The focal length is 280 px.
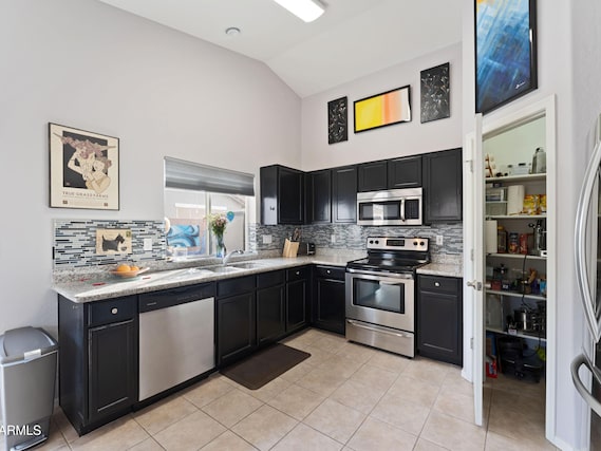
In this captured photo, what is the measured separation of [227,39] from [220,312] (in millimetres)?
3083

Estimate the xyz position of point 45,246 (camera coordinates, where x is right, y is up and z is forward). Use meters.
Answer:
(-1.97, -0.16, 2.17)

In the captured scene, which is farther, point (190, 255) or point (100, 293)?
point (190, 255)

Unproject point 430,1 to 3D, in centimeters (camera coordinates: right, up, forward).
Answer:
(132, 226, 279)

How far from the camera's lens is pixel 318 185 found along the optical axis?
13.7 feet

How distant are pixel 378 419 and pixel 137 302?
76.6 inches

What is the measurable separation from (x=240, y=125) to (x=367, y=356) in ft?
10.5

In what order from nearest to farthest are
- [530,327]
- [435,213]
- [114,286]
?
[114,286]
[530,327]
[435,213]

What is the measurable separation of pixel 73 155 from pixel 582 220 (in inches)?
129

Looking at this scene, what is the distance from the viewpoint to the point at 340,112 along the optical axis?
4.21 metres

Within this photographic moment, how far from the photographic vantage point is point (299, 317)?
3572 millimetres

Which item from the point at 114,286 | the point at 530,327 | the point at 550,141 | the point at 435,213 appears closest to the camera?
the point at 550,141

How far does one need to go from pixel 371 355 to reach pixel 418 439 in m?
1.20

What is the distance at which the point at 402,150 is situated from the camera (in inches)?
144

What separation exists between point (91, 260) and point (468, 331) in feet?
11.0

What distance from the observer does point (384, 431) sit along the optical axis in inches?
73.5

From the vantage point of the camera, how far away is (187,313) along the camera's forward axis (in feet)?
7.68

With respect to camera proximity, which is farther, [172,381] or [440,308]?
[440,308]

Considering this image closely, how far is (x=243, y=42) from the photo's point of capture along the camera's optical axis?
340cm

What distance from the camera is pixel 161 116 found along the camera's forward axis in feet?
9.35

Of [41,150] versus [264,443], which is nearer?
[264,443]

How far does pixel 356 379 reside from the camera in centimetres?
251

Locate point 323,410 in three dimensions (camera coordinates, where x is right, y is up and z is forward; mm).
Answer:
(177, -1397, 2090)
